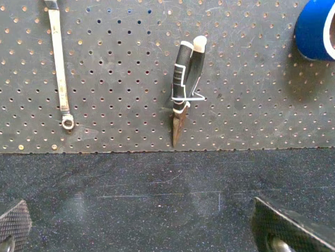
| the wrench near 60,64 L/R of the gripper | Left |
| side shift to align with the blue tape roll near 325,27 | Right 216 millimetres |
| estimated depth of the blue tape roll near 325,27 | 275 millimetres |
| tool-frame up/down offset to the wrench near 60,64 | Up 13 millimetres |
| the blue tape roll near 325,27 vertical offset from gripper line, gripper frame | Up 60 millimetres |
